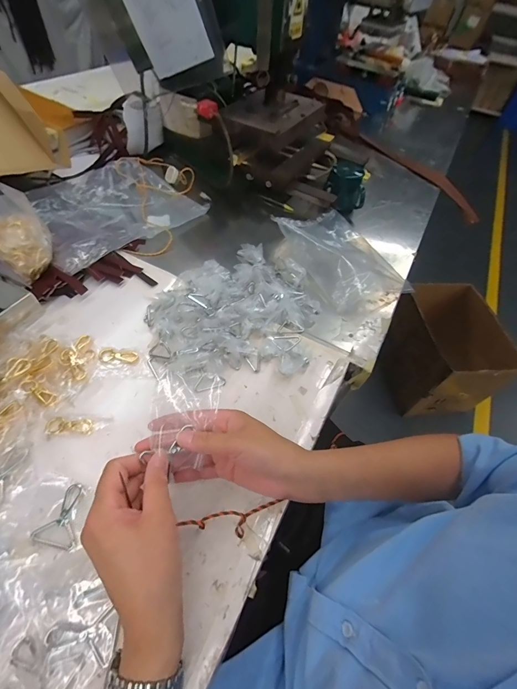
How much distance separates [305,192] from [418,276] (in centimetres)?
115.5

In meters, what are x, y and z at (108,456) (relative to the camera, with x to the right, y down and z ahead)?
(-0.191, 0.143, 0.405)

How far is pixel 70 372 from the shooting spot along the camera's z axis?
462 millimetres

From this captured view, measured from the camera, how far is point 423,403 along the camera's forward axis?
1.220m

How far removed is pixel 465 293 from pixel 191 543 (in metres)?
1.386

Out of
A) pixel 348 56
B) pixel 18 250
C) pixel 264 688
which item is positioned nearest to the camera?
pixel 264 688

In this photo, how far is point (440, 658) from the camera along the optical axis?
0.213 metres

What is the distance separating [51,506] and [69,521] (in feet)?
0.111

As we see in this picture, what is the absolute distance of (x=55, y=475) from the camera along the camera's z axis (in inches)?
15.29

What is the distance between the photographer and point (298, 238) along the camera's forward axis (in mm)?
686

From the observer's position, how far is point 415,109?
1.490m

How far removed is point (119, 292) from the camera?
57.3cm

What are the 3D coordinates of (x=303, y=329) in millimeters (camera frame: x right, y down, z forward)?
(77, -26, 553)

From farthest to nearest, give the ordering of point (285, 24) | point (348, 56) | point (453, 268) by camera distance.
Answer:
point (453, 268)
point (348, 56)
point (285, 24)

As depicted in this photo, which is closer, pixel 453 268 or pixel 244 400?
pixel 244 400

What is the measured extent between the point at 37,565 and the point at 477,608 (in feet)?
1.319

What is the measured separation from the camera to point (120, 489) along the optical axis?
294 millimetres

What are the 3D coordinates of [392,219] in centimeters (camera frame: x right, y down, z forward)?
(36.8, -34.2, 87.2)

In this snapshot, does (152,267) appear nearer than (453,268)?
Yes

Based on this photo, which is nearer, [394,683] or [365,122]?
[394,683]

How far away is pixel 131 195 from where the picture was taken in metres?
0.730

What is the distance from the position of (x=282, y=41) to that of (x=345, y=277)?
1.610 feet

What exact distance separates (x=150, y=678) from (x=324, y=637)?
0.154 meters
